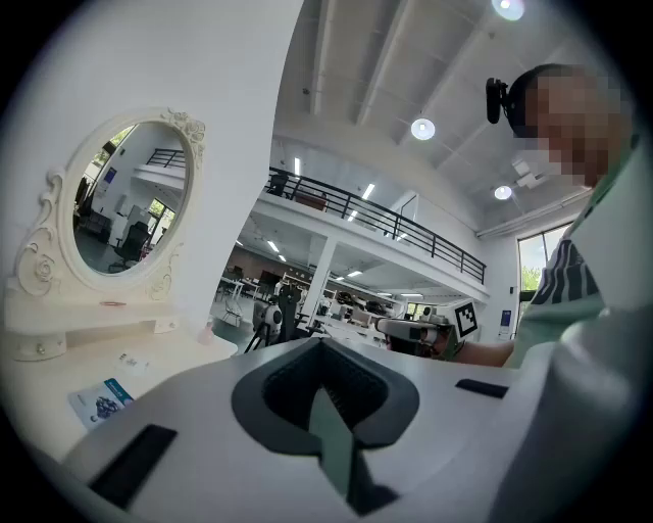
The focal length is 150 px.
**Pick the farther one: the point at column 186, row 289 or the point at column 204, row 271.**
the point at column 204, row 271

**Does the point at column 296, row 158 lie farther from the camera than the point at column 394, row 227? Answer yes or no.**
yes

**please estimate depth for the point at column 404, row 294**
4.69m

